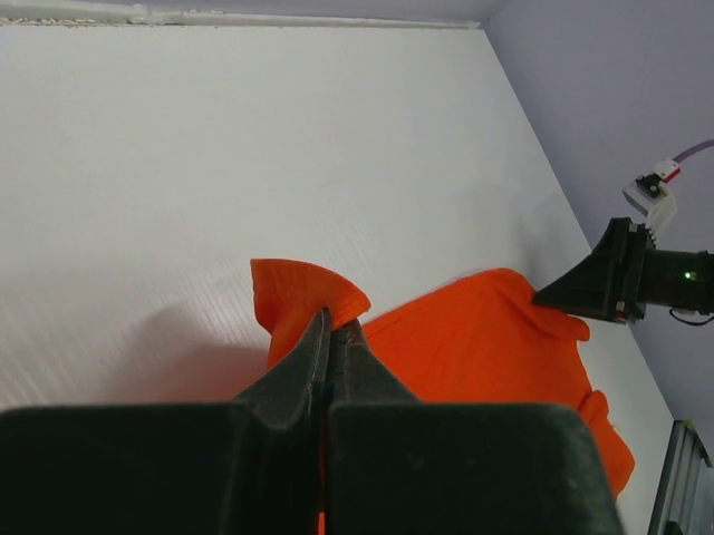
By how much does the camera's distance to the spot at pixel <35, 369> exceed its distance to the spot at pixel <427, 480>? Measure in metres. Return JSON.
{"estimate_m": 0.180}
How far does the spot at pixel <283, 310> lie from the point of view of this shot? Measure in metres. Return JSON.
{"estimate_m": 0.165}
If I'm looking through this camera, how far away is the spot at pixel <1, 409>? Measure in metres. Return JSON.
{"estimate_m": 0.199}
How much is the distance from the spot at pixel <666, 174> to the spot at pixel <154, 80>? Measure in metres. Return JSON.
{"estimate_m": 0.472}
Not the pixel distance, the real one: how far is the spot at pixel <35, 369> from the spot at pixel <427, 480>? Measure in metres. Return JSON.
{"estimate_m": 0.245}
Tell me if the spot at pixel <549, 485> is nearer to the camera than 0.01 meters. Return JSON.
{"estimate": false}
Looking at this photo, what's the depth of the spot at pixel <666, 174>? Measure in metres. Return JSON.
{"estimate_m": 0.436}
